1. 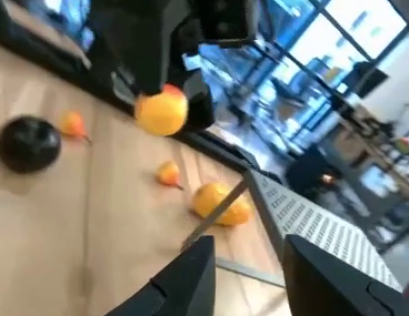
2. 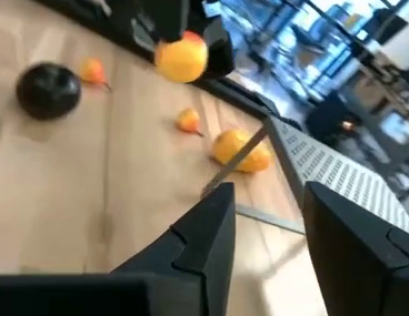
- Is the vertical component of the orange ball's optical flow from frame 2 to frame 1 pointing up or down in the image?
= down
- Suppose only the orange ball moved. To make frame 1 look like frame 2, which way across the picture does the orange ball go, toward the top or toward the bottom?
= toward the top
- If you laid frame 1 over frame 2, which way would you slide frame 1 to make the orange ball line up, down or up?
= up
